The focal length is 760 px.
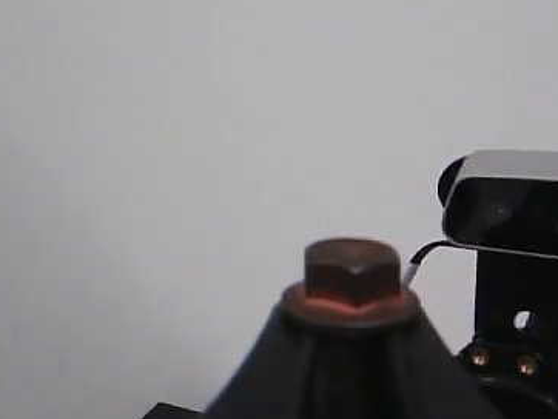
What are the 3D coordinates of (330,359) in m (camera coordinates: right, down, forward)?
(0.007, 0.020, 0.103)

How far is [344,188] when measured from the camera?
2.054 feet

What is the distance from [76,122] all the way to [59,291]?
0.524 ft

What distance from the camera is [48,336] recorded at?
73.4cm

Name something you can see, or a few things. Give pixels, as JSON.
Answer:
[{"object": "rusty hex-head bolt", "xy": [350, 279]}]

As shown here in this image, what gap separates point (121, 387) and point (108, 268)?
11.5cm

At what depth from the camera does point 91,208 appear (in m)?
0.687

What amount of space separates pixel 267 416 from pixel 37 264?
668mm

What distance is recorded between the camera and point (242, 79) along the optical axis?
0.621 meters

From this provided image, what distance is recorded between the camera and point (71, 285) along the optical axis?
0.714 meters

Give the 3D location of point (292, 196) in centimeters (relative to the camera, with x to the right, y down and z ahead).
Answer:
(1.1, -1.1, 63.9)

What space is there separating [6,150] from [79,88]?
0.091m

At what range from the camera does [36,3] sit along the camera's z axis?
0.648 m

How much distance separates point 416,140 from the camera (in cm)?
60.1

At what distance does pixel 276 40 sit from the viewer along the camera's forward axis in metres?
0.606
